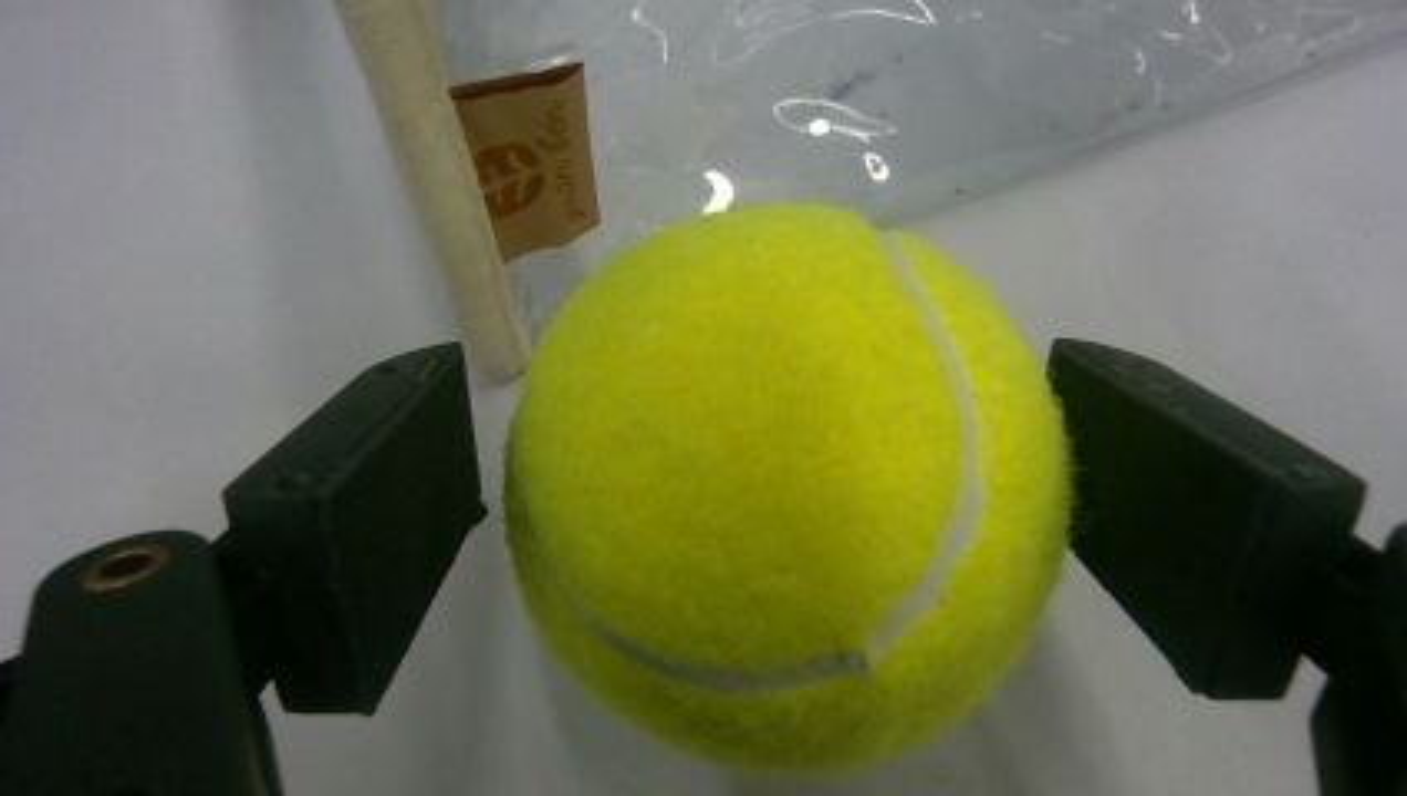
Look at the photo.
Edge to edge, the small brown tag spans 1.5 cm.
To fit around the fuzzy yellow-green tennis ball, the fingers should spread 5.9 cm.
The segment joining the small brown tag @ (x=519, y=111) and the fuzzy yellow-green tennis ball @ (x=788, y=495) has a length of 6.0 cm.
